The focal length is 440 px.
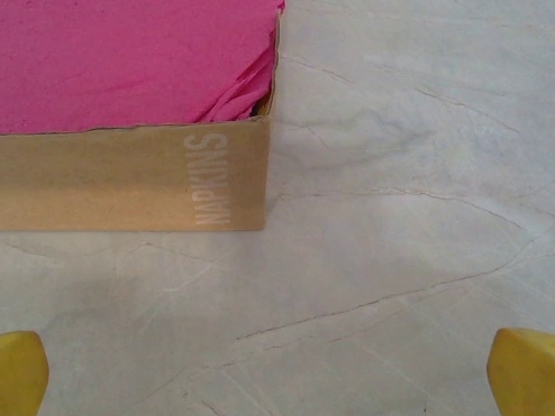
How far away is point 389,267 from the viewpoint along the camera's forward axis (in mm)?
161

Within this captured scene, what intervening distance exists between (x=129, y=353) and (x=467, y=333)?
0.361ft

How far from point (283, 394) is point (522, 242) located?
10.7cm

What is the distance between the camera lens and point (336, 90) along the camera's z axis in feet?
0.700

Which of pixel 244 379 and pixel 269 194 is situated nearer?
pixel 244 379

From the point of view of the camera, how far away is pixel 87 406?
0.423 ft

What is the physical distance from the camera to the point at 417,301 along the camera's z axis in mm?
155

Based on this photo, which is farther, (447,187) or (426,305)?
(447,187)

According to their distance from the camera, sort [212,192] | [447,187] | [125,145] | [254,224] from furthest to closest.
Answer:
[447,187] > [254,224] > [212,192] > [125,145]

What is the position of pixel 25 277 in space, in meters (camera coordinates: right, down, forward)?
(-0.087, 0.024, 0.149)

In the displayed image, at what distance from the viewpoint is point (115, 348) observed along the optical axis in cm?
13.9

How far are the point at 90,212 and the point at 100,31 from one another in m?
0.069

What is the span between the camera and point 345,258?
16.2cm

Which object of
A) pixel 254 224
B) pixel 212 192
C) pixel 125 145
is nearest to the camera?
pixel 125 145

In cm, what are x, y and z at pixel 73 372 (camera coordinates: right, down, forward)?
(-6.2, 5.0, 13.4)

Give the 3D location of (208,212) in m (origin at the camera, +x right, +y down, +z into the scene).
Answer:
(-0.024, 0.001, 0.152)

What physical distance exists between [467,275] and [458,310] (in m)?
0.015

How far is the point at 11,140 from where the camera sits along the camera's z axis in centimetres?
11.3

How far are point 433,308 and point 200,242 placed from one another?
0.084 m

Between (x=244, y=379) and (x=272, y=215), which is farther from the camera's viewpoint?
(x=272, y=215)

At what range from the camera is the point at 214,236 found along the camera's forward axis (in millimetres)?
164

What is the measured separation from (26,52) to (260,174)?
0.096 meters

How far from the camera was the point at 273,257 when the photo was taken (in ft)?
0.527
